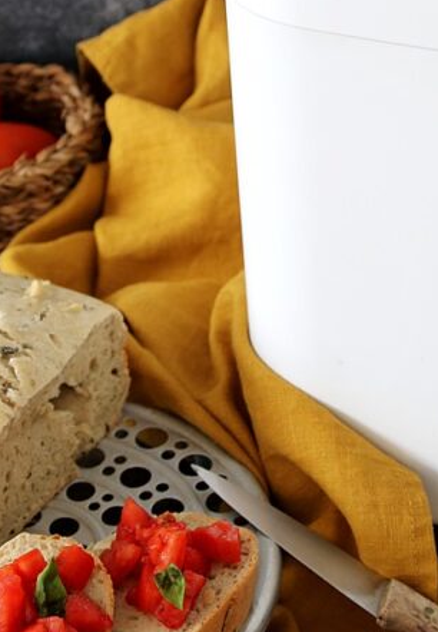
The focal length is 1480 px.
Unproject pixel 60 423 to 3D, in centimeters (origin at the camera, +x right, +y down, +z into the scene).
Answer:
(-10, 7, 97)

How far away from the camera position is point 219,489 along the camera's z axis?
3.08ft

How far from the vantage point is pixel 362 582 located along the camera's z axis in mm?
921

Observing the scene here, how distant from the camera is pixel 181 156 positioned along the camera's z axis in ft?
3.88

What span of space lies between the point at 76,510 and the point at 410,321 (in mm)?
260

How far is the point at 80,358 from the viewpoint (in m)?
0.98

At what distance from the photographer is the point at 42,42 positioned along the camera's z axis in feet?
4.52

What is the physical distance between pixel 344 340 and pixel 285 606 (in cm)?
17

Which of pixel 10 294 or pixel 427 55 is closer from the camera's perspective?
pixel 427 55

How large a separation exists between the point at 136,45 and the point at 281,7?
49cm

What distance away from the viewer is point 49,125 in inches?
53.0

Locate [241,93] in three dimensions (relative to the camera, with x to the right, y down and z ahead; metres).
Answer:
(0.01, -0.13, 0.85)

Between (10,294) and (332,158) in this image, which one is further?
(10,294)

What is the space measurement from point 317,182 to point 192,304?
0.28 metres

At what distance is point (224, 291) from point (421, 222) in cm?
26

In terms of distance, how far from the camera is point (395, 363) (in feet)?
2.93

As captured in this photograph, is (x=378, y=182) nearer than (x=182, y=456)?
Yes

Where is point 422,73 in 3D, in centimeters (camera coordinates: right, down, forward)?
(11, -13, 77)

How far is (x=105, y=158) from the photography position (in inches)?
50.8

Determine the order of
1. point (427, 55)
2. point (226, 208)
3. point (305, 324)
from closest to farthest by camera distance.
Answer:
point (427, 55)
point (305, 324)
point (226, 208)

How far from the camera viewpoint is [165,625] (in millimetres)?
839

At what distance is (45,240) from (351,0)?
493mm

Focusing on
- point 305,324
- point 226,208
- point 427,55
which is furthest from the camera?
point 226,208
